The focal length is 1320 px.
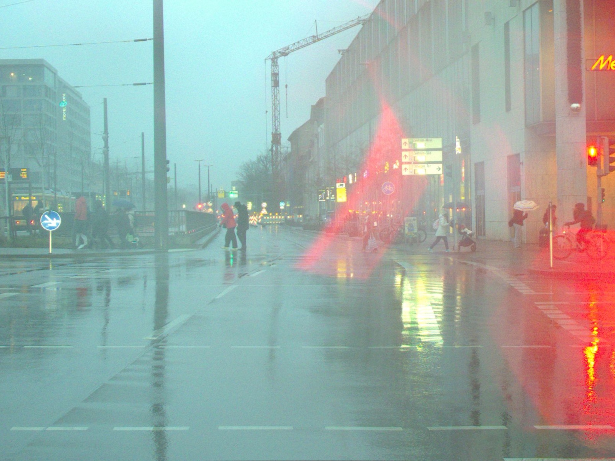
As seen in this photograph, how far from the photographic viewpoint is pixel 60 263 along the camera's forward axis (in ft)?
132

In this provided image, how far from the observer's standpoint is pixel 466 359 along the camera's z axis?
57160 millimetres

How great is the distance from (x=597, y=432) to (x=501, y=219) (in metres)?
50.5

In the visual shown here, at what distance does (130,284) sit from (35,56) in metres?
7.39

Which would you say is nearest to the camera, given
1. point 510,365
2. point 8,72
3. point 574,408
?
point 8,72

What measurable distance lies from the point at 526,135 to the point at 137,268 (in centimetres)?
1949

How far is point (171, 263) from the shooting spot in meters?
40.5

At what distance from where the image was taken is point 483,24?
62.3m

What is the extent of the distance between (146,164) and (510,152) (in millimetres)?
21582

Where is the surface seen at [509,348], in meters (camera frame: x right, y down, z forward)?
(8.73, 5.04, 56.78)

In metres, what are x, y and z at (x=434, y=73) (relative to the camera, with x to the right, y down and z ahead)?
(5.52, -6.78, 57.08)

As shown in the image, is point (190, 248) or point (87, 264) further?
point (190, 248)

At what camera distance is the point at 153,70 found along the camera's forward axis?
132 ft

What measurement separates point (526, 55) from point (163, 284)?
20156 millimetres

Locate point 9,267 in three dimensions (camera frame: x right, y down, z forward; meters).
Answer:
(-8.99, 1.12, 39.78)

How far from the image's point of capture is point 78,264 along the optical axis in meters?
40.1

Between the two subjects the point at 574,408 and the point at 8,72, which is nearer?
the point at 8,72

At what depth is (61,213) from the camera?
4009cm

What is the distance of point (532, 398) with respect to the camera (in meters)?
56.5

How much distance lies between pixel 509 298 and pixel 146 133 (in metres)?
22.4

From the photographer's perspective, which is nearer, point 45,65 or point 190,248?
point 45,65

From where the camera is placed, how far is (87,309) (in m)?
40.2

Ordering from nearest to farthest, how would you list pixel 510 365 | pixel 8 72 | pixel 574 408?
pixel 8 72 → pixel 574 408 → pixel 510 365
